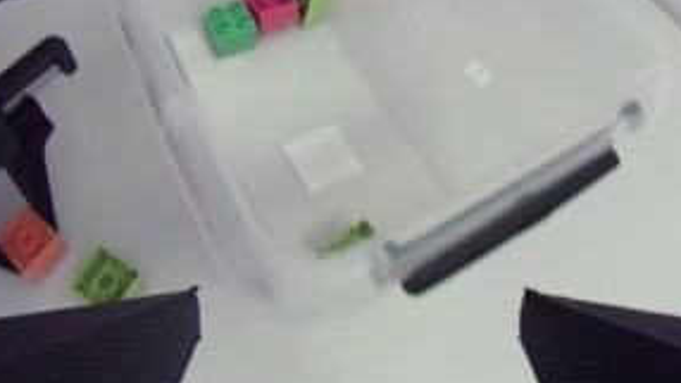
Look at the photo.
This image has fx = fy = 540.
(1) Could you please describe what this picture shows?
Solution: A clear plastic container with a few colourful toy bricks inside sits on a pale surface, with two more bricks and a black object to its left and dark gripper fingers at the bottom edge.
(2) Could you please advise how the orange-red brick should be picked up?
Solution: Gently, gripping it by opposite sides
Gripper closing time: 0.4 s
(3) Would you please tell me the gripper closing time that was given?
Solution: The gripper closing time is 0.4 s.
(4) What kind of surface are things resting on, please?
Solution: A plain white or pale grey surface
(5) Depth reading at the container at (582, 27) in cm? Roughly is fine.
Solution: roughly 22 cm
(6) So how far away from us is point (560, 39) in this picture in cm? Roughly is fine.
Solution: roughly 23 cm
